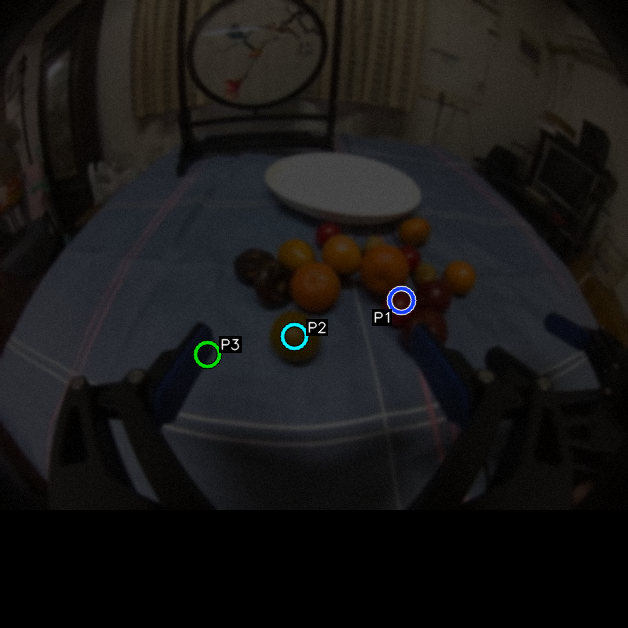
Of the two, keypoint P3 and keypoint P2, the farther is keypoint P2.
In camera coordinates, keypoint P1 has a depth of 200 millimeters.
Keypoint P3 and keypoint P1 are 163 millimeters apart.
